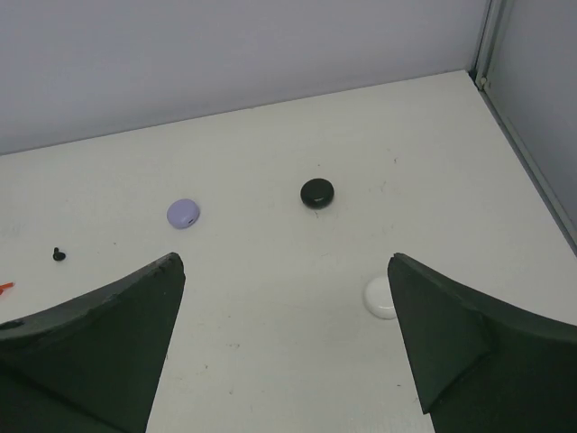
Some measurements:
I'm wondering how far the white case located at x=379, y=299 is from the spot at x=251, y=198.
A) 1100 millimetres
B) 524 millimetres
C) 250 millimetres
C
Please compare the white case located at x=379, y=299 and the spot at x=260, y=124 and say which is nearer to the camera.
A) the spot at x=260, y=124
B) the white case located at x=379, y=299
B
How much further from the camera does the spot at x=246, y=73 appear to be than the spot at x=251, y=198?
A) 36 millimetres
B) 110 millimetres
C) 75 millimetres
D) 52 millimetres
B
Relative to the camera, is the spot at x=169, y=133 farther off than the spot at x=206, y=37?
A) No
B) Yes
B
Please report the distance between the lens and the spot at x=302, y=109.
A) 653 millimetres
B) 397 millimetres
C) 241 millimetres
A
What's the camera depth reading for the spot at x=457, y=84?
A) 609 millimetres
B) 1778 millimetres
C) 1041 millimetres
A
Please compute the straight-line distance between the spot at x=457, y=84 and the spot at x=169, y=133.
A) 123 millimetres
B) 258 millimetres
C) 543 millimetres
D) 1142 millimetres
C
